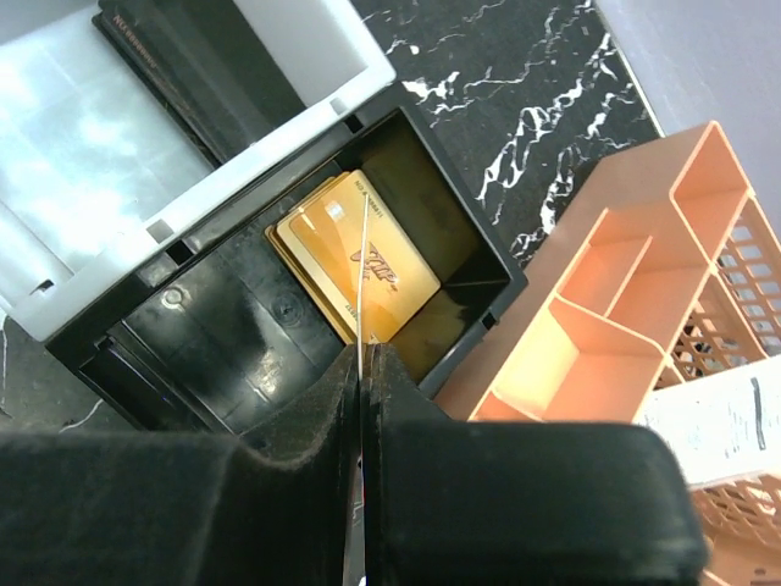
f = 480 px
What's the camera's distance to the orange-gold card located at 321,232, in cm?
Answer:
Roughly 26cm from the viewpoint.
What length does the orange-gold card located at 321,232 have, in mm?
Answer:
Best guess, 88mm.
